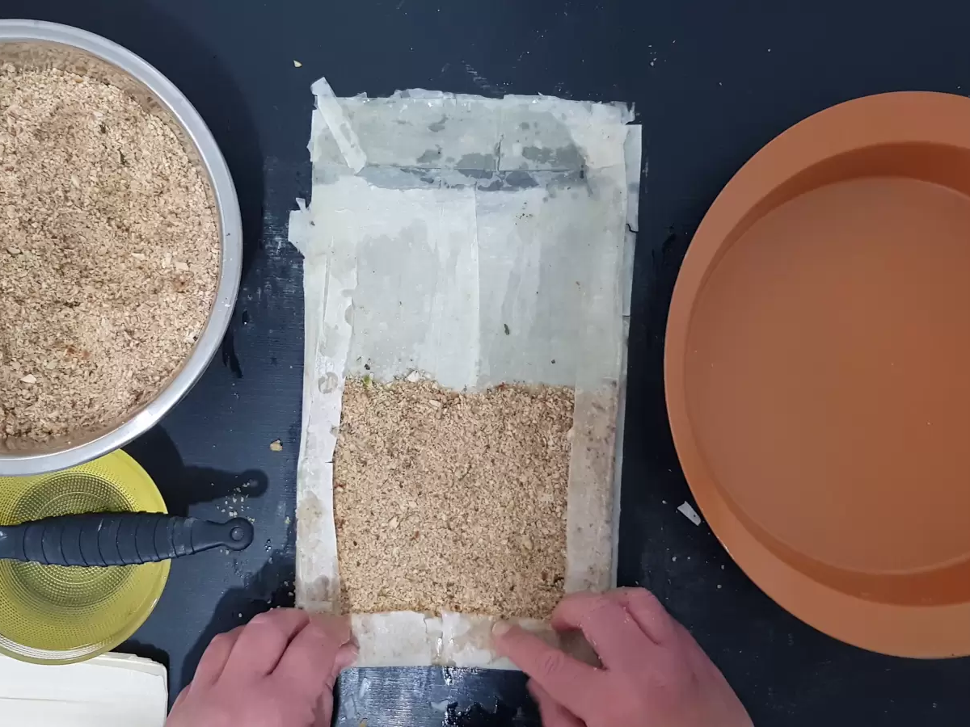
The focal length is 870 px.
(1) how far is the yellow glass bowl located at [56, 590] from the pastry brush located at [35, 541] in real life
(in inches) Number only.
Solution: 2.1
